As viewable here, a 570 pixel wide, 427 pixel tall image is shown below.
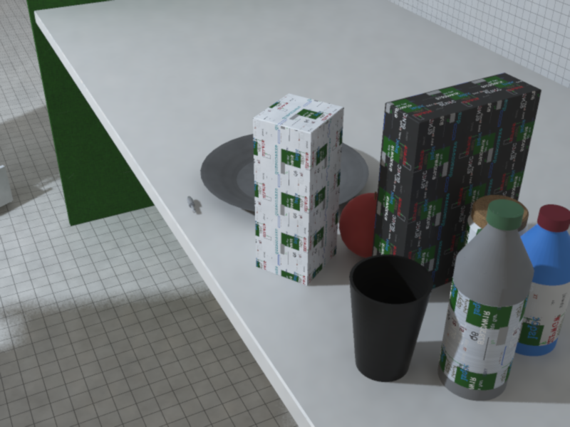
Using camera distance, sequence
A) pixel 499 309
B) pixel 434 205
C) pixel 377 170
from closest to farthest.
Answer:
pixel 499 309, pixel 434 205, pixel 377 170

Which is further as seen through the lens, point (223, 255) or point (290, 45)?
point (290, 45)

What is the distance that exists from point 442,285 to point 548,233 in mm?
184

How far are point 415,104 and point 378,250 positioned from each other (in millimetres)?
183

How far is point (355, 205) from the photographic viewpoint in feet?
2.862

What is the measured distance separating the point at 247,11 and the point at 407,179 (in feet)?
3.615

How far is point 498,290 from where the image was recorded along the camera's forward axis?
63.1 cm

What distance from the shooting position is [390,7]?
175.7cm

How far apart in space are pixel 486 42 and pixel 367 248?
2.747ft

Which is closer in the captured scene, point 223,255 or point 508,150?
point 508,150

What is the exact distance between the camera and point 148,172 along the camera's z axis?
3.540 ft

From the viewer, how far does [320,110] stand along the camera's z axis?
790 millimetres

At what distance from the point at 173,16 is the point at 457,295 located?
48.55 inches

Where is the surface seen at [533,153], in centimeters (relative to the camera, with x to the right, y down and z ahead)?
(39.0, -9.5, 113.4)

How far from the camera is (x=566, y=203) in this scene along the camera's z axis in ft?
3.314

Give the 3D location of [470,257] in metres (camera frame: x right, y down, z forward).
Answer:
(0.166, 0.040, 0.644)

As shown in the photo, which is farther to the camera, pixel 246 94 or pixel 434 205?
pixel 246 94

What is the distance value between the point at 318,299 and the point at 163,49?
33.85 inches

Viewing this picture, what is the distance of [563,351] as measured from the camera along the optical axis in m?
0.765

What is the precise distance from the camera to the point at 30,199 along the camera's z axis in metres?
2.178

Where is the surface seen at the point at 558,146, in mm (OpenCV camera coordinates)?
(438, -106, 1153)

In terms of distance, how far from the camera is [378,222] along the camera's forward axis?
819 millimetres

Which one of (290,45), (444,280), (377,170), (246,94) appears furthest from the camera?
(290,45)
